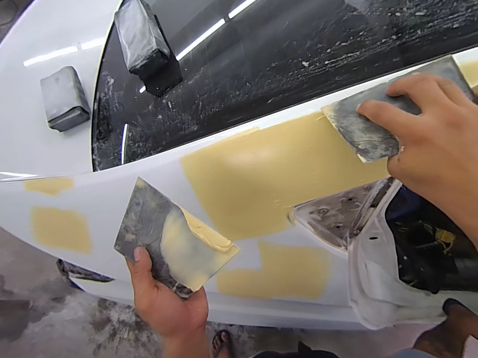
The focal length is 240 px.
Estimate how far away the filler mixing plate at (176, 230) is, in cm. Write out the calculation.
Edges: (136, 180), (238, 252)
Real size ≈ 15.1 cm
Size in pixels = √((238 − 136)² + (252 − 180)²) = 125 px
Distance from the camera = focal length × real size ÷ size in pixels = 240 × 15.1 ÷ 125 = 29.0 cm
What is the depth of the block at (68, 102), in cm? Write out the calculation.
Edges: (53, 73), (73, 127)
Real size ≈ 12.3 cm
Size in pixels = √((73 − 53)² + (127 − 73)²) = 58 px
Distance from the camera = focal length × real size ÷ size in pixels = 240 × 12.3 ÷ 58 = 50.9 cm
